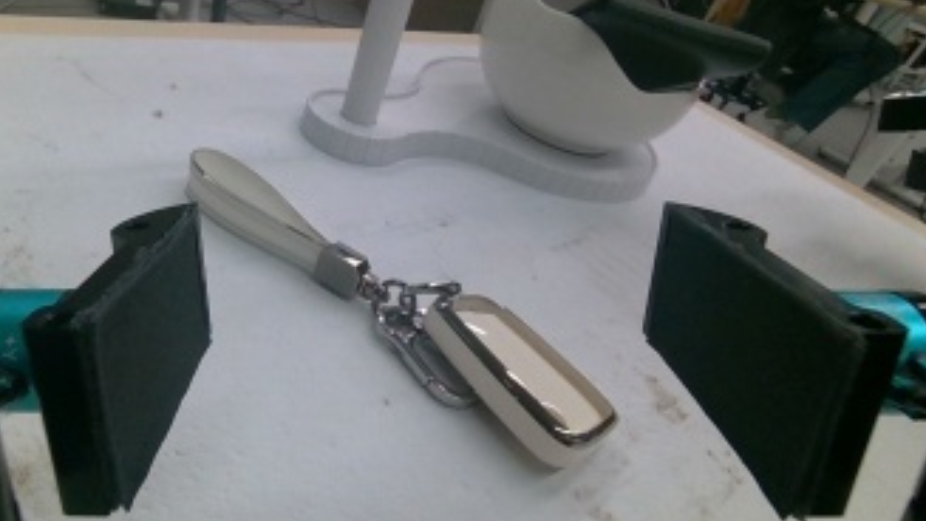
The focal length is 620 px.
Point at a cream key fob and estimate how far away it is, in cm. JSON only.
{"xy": [539, 394], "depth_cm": 19.1}
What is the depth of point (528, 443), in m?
0.19
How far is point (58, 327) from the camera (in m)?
0.07
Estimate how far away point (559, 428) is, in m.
0.18
